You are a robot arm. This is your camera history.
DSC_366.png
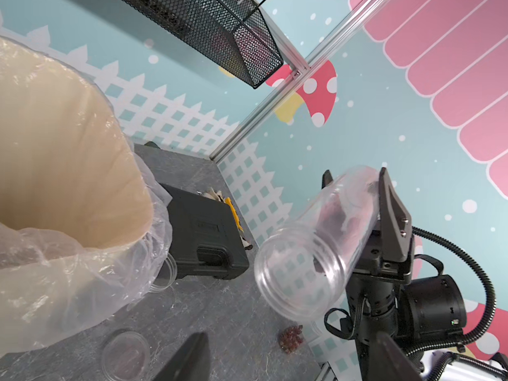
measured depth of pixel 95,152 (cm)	31.5
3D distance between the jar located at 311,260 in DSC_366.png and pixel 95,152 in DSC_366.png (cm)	26.6
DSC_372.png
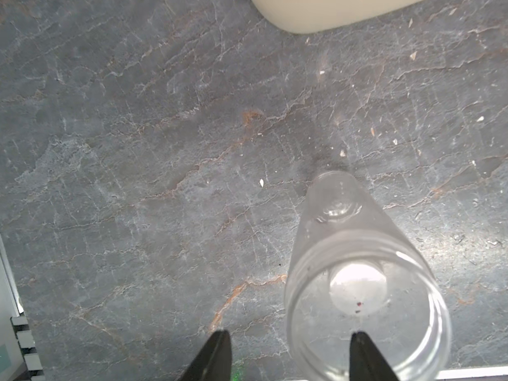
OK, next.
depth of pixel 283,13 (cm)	19.0
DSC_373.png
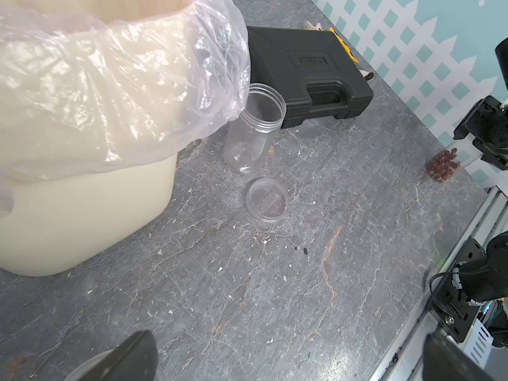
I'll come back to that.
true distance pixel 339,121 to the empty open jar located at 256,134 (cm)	27.9
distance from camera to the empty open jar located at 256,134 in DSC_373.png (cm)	35.9
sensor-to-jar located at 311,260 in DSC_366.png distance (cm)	15.0
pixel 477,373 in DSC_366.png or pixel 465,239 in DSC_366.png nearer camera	pixel 477,373 in DSC_366.png
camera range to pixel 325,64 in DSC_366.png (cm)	85.4
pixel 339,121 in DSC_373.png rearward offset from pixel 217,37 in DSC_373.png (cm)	38.5
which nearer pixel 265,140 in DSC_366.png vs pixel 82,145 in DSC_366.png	pixel 82,145 in DSC_366.png
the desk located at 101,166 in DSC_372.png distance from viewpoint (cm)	30.1
